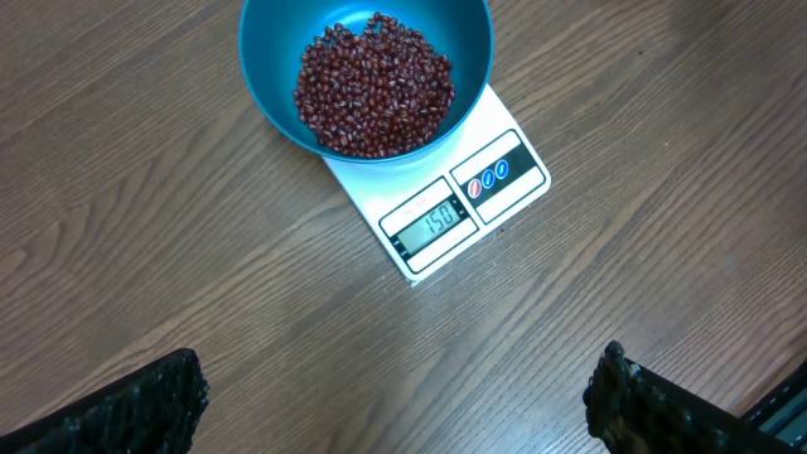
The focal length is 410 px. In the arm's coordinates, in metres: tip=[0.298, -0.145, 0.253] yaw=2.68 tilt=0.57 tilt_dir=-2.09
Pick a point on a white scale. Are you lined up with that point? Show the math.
White scale: at (435, 199)
Where the gripper would land: (393, 301)
Gap right in the picture ~ 0.035 m
Gap up in the picture ~ 0.085 m
Picture right, in the arm's axes = (cos(yaw), sin(yaw)) = (cos(2.68), sin(2.68)) = (-0.895, 0.445)
Picture up, in the arm's axes = (-sin(yaw), cos(yaw)) = (-0.445, -0.895)
Move = gap right * picture right + gap up * picture up = 0.035 * (-0.895, 0.445) + 0.085 * (-0.445, -0.895) = (-0.069, -0.060) m
Target = tip + move = (0.298, -0.145) + (-0.069, -0.060) = (0.229, -0.205) m
Length of the move = sqrt((-0.069)**2 + (-0.060)**2) = 0.091 m
Lined up (within 0.02 m)? 0.091 >= 0.02, so no
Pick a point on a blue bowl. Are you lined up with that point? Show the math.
Blue bowl: at (281, 24)
Where the gripper would land: (393, 301)
Gap right in the picture ~ -0.085 m
Gap up in the picture ~ 0.207 m
Picture right, in the arm's axes = (cos(yaw), sin(yaw)) = (cos(2.68), sin(2.68)) = (-0.895, 0.445)
Picture up, in the arm's axes = (-sin(yaw), cos(yaw)) = (-0.445, -0.895)
Move = gap right * picture right + gap up * picture up = -0.085 * (-0.895, 0.445) + 0.207 * (-0.445, -0.895) = (-0.016, -0.223) m
Target = tip + move = (0.298, -0.145) + (-0.016, -0.223) = (0.282, -0.368) m
Length of the move = sqrt((-0.016)**2 + (-0.223)**2) = 0.224 m
Lined up (within 0.02 m)? 0.224 >= 0.02, so no
